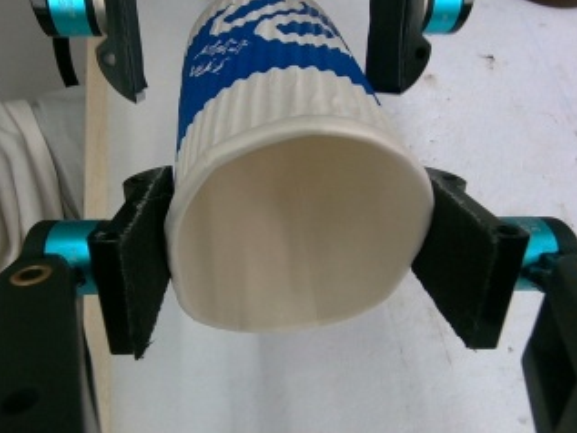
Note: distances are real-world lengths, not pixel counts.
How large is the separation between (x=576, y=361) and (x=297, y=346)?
0.143 meters

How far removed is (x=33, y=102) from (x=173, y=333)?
10.46 inches

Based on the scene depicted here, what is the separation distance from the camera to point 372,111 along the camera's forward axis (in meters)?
0.084

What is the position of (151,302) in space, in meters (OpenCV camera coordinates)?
(-0.030, 0.019, 0.085)

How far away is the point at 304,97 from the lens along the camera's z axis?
0.080 meters

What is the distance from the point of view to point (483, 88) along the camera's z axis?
271mm

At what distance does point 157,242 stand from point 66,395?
0.045 meters

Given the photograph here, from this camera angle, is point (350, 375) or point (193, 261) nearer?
point (193, 261)

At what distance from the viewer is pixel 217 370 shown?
185 millimetres

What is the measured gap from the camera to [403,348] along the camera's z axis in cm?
20.0

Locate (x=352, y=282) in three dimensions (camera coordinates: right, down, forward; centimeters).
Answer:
(1.6, 1.7, 10.5)

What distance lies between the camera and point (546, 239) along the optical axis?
8.5 centimetres

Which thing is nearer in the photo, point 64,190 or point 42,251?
point 42,251

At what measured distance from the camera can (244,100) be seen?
8.1 cm

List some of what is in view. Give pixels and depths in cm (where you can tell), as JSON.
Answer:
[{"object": "paper cup", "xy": [301, 224]}, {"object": "white mat", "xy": [537, 135], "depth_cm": 26.2}]

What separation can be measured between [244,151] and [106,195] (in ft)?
0.541

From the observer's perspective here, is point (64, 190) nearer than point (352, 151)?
No

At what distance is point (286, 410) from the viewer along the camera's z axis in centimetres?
18.3
